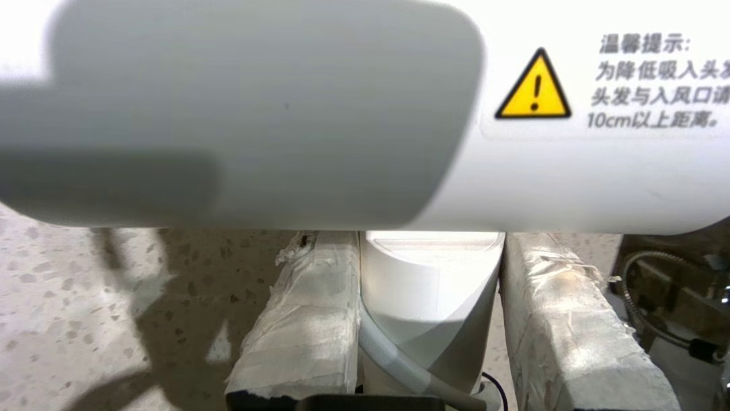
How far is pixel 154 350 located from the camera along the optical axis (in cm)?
17.6

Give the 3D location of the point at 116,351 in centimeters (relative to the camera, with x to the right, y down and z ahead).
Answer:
(-9.3, 5.5, 16.6)

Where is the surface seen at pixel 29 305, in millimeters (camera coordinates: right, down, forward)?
(-115, 34, 154)

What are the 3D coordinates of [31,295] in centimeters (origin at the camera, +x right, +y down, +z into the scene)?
(-11.4, 3.1, 15.4)

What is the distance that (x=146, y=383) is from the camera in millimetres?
174

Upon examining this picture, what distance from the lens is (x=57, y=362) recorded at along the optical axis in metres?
0.158

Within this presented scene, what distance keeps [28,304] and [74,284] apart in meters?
0.014

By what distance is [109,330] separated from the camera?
0.541 ft

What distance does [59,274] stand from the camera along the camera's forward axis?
15.8 cm

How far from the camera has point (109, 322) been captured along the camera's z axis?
0.542ft

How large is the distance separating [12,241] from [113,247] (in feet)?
0.096

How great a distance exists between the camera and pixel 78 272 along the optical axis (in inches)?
6.31

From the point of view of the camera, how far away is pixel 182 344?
0.178 m

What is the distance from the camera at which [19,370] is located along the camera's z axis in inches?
6.01
